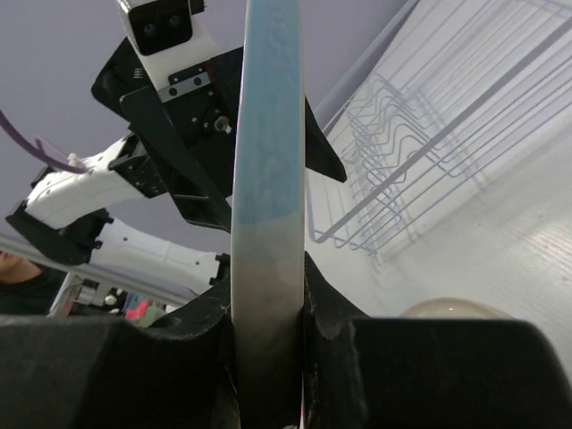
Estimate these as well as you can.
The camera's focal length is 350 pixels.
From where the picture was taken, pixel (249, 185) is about 0.076 m away.
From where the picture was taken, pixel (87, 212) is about 0.460 m away.
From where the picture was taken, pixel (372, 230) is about 0.565 m away.
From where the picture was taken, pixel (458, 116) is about 0.487 m away.
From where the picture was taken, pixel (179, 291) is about 0.873 m away.
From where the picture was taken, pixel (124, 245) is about 0.550 m away.
